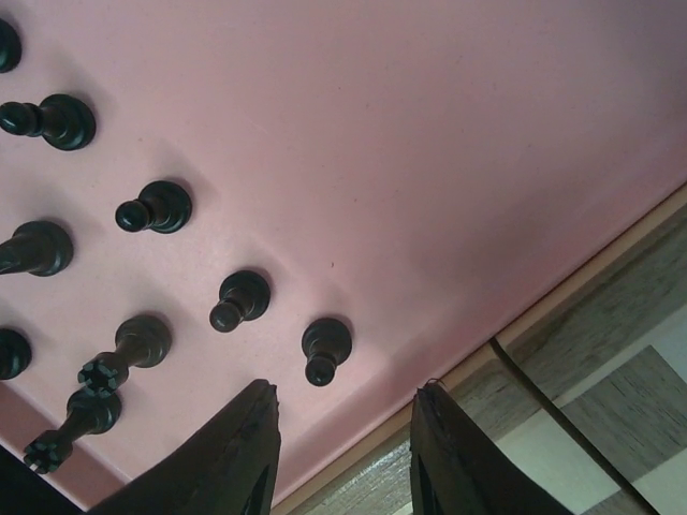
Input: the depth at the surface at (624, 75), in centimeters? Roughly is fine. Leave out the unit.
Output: 11
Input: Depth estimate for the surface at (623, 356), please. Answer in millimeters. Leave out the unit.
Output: 105
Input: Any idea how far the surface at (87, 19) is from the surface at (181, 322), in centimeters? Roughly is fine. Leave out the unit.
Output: 9
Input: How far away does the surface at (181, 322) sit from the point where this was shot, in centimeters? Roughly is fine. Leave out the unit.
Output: 14
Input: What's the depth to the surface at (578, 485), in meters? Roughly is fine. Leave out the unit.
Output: 0.12
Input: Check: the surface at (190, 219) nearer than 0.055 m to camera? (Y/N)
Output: N
